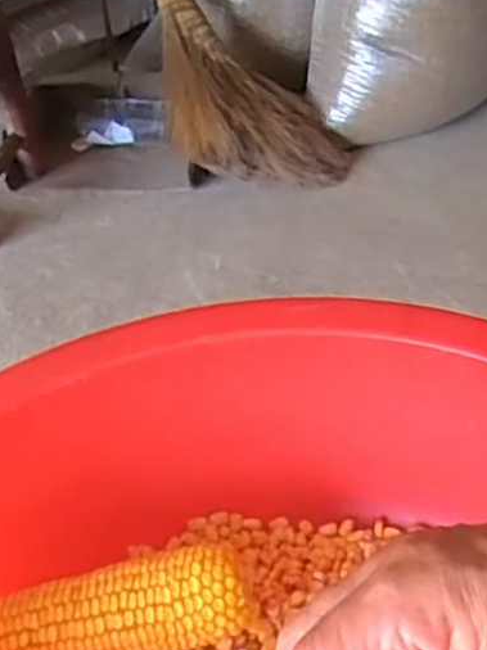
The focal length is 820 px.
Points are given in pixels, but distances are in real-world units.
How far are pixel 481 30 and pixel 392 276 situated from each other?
52.7cm

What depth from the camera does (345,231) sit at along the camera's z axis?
130.1cm

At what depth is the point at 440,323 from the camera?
1.468 feet

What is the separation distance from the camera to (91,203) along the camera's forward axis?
1.41 metres

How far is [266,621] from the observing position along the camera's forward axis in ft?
1.51

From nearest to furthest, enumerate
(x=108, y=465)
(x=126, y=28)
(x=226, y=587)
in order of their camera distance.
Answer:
(x=226, y=587)
(x=108, y=465)
(x=126, y=28)

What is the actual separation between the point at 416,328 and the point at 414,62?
3.464 feet

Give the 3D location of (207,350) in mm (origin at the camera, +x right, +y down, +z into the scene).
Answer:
(-19, 14, 466)

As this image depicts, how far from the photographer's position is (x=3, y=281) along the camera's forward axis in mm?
1260

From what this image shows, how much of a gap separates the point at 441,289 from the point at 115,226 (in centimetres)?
54.0

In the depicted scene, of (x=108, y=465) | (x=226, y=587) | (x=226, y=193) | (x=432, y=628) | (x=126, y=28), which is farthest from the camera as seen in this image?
(x=126, y=28)

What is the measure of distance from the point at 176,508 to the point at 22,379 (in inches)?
5.15

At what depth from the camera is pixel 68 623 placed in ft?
1.42

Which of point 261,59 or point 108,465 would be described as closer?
point 108,465

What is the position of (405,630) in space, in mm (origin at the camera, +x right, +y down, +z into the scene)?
(48, 91, 242)

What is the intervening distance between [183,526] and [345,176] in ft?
3.24

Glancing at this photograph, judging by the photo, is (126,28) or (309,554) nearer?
(309,554)

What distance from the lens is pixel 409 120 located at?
58.15 inches

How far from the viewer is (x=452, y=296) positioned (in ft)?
3.88

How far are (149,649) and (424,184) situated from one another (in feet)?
3.54

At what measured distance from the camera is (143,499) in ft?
1.67

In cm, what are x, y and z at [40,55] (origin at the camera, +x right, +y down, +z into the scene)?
(-40.8, -54.7, 169.4)
